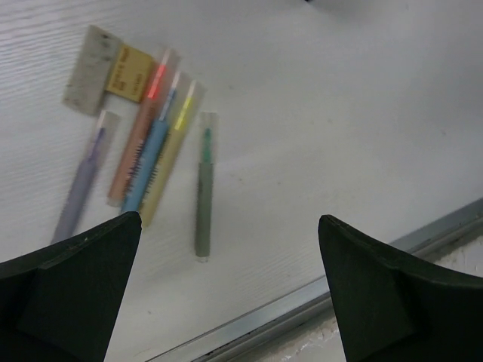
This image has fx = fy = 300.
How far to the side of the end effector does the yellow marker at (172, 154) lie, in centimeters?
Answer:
Left: 4.3 centimeters.
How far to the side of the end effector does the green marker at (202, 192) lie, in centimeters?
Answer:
Left: 2.3 centimeters.
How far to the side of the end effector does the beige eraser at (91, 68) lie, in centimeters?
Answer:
Left: 8.9 centimeters.
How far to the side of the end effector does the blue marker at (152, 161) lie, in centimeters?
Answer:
Left: 5.7 centimeters.
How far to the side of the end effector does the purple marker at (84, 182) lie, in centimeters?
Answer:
Left: 10.1 centimeters.
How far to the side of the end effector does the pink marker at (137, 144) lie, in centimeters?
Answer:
Left: 6.5 centimeters.
